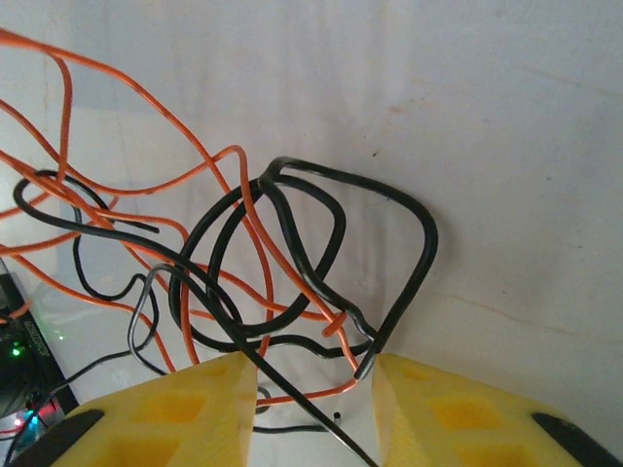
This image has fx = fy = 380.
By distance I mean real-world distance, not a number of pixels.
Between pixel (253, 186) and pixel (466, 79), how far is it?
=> It's about 5.5 cm.
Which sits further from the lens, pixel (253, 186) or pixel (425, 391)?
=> My answer is pixel (253, 186).
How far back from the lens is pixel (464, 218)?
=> Estimated at 8.3 cm.
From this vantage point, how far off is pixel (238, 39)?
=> Somewhere near 11.9 cm.
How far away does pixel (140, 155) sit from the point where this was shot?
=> Roughly 16.9 cm.
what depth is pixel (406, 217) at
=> 9.2 cm, roughly.
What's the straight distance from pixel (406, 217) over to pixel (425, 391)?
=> Approximately 3.9 cm.
